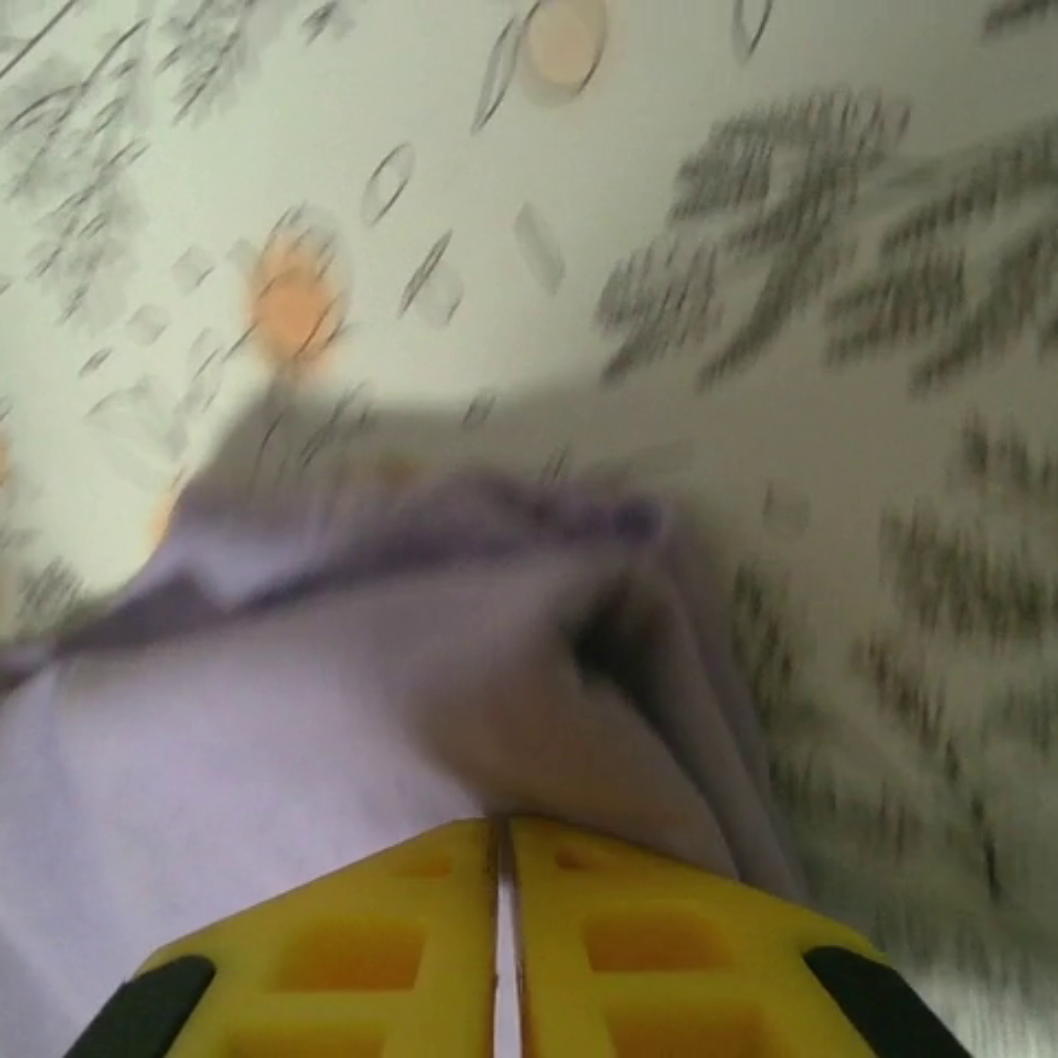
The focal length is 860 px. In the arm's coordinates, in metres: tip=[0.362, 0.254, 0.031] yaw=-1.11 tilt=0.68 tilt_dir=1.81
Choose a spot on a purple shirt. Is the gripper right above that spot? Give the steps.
Purple shirt: pixel (225, 728)
Going straight down, the gripper lands at: (583, 788)
Error right in the image ~ -0.056 m
Error up in the image ~ -0.005 m, ignoring height (the point only appears above the landing spot because of the viewpoint)
Image right, in the arm's axes = (cos(yaw), sin(yaw)) = (cos(-1.11), sin(-1.11)) = (0.445, -0.896)
Image up, in the arm's axes = (-sin(yaw), cos(yaw)) = (0.896, 0.445)
Move = error right * image right + error up * image up = -0.056 * (0.445, -0.896) + (-0.005) * (0.896, 0.445) = (-0.029, 0.048) m
New position = tip + move = (0.362, 0.254) + (-0.029, 0.048) = (0.333, 0.302) m
Length of the move = sqrt((-0.029)**2 + 0.048**2) = 0.056 m
Lined up (within 0.02 m)? 0.056 >= 0.02, so no
